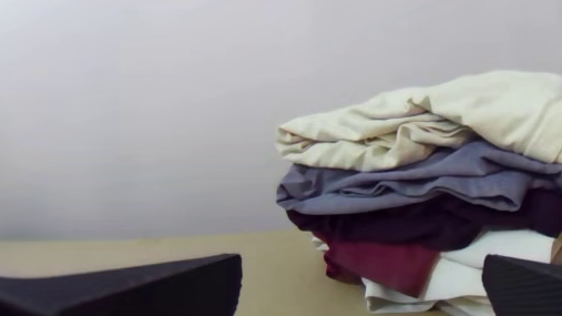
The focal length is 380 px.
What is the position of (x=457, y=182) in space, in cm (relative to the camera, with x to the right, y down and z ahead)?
(12.7, 1.8, 25.5)

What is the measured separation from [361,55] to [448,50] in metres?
0.143

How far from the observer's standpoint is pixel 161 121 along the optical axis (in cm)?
66.4

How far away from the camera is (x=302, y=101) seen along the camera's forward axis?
2.021 feet

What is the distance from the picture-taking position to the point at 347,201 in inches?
12.90

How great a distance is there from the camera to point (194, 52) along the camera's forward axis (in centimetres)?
62.9

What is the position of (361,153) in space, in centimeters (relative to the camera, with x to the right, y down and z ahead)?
(6.9, -0.4, 32.2)

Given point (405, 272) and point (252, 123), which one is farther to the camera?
point (252, 123)

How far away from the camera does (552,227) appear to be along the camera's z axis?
0.689 ft

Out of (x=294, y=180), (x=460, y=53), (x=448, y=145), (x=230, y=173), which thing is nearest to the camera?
(x=448, y=145)

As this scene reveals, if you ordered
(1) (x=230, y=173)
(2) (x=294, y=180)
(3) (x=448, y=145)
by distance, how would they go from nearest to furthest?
(3) (x=448, y=145)
(2) (x=294, y=180)
(1) (x=230, y=173)

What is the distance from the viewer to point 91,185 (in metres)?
0.719

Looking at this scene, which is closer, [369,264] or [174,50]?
[369,264]

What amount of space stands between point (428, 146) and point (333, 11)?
14.45 inches

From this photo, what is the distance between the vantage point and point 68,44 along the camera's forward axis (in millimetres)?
666

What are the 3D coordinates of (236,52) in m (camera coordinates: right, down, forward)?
(-0.078, -0.173, 0.617)

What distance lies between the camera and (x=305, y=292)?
0.384 metres

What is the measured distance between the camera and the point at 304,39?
0.595m

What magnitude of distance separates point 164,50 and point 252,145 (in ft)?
0.765

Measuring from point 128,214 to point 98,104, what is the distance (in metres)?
0.219

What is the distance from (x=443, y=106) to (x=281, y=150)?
7.12 inches

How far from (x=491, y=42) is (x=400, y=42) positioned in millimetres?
158

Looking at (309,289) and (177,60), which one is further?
(177,60)
